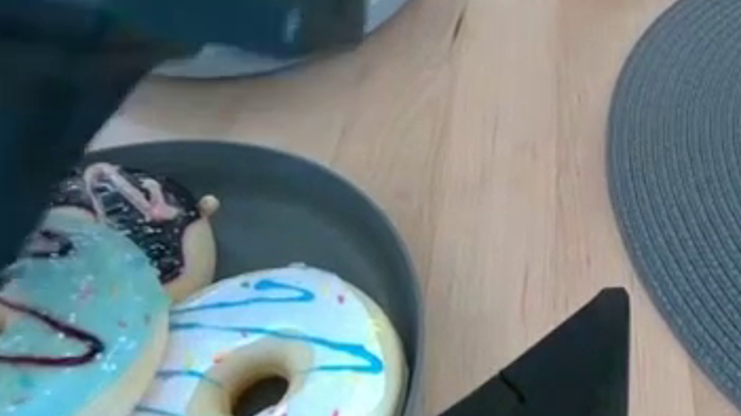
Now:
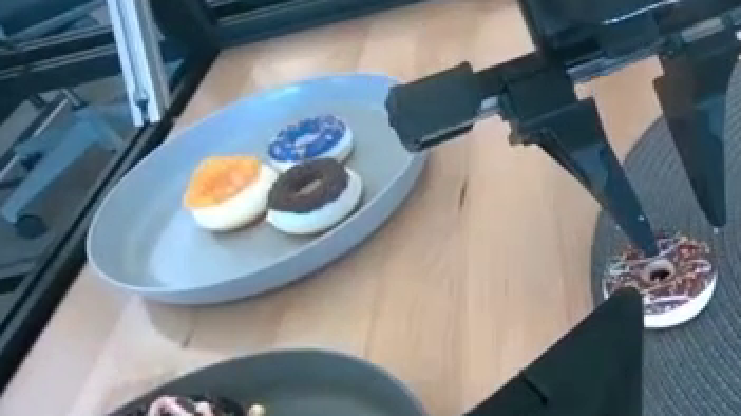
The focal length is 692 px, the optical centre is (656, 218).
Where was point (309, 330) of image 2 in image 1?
[270, 128]
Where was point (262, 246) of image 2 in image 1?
hidden
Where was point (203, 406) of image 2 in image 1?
[151, 183]
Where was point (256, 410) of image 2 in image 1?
[209, 201]
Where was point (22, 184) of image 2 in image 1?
out of view
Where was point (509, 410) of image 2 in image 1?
on the gripper
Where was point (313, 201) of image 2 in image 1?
out of view
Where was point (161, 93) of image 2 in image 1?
out of view
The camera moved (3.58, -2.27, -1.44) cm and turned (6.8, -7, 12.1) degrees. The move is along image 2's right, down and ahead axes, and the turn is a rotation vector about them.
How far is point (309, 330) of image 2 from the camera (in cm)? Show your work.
In image 1: (270, 128)
Lens distortion: small
Without the rotation = (270, 128) rotated by (-6.8, 7, -12.1) degrees = (373, 282)
Parallax in x = 373 − 309 = 64 px
Pixels from centre = 373 − 656 = -283 px
Depth = (focal length × move right − pixels from centre × move ahead) / parallax = (692 × 3.58 − (-283) × (-1.44)) / 64 = (2477.36 − 407.52) / 64 = 2069.84 / 64 = 32.3 cm
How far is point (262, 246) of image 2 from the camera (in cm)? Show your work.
In image 1: hidden, so can't triangulate
Estimated depth ≈ 37.1 cm
